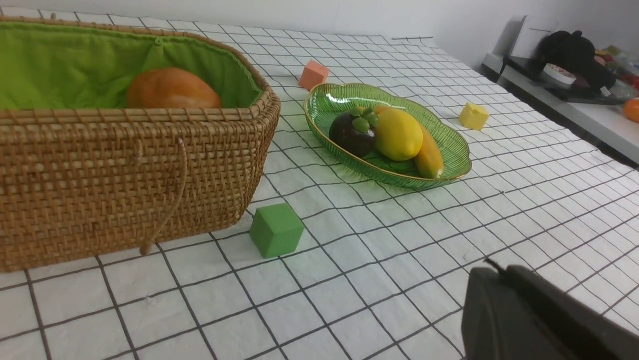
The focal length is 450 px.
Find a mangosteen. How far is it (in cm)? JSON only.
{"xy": [351, 133], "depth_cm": 59.4}
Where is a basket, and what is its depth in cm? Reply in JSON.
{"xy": [125, 179], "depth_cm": 33.6}
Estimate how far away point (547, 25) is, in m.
1.50
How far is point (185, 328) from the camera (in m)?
0.35
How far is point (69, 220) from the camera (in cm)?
33.3
